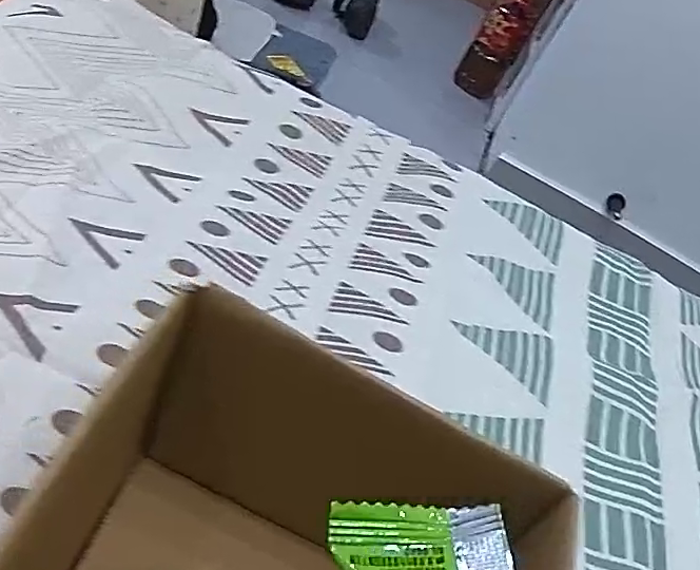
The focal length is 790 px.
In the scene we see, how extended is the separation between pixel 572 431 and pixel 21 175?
0.363 meters

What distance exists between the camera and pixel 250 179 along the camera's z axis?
527 millimetres

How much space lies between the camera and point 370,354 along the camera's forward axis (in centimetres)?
42.5

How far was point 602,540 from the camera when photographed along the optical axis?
15.26 inches

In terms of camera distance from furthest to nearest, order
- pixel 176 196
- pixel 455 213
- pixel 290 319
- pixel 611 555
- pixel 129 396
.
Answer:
1. pixel 455 213
2. pixel 176 196
3. pixel 290 319
4. pixel 611 555
5. pixel 129 396

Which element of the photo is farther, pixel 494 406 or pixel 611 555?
pixel 494 406

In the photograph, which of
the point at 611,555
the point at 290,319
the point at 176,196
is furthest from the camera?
the point at 176,196

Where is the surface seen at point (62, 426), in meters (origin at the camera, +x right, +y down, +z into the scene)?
(-0.125, 0.057, 0.319)

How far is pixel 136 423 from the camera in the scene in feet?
0.893

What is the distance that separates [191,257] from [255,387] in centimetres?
19.1

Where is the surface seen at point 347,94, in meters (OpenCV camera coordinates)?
(-0.012, -0.422, 1.702)

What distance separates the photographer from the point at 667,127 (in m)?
1.498

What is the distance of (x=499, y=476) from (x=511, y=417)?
0.185m

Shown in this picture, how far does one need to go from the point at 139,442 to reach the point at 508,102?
154.6 centimetres

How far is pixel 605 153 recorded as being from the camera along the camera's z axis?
1.576 meters

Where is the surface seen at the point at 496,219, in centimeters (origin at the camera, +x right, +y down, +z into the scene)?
(11.0, -5.2, 59.5)

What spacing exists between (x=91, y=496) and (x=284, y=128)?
38.4 centimetres

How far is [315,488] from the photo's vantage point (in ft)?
0.943

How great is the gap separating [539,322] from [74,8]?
1.454ft

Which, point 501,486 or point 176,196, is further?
point 176,196

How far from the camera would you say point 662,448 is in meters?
0.464

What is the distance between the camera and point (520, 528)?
26.5 cm

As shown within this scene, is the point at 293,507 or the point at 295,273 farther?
the point at 295,273
